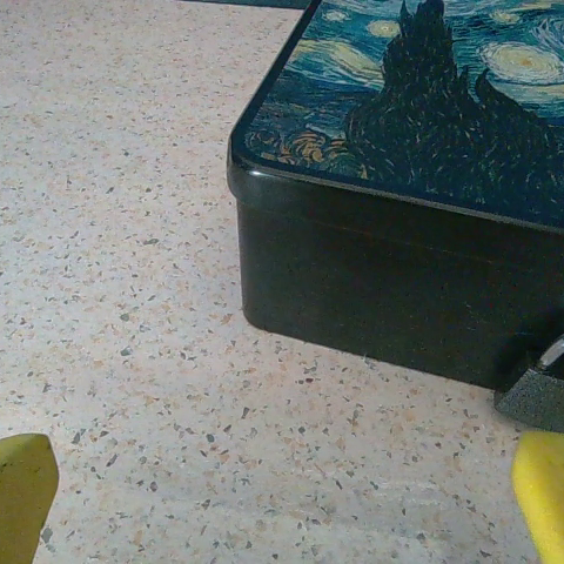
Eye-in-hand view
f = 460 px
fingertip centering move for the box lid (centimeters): right by 7.1, up by 5.8
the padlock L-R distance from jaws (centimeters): right by 9.0
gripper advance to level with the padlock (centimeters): 5.2
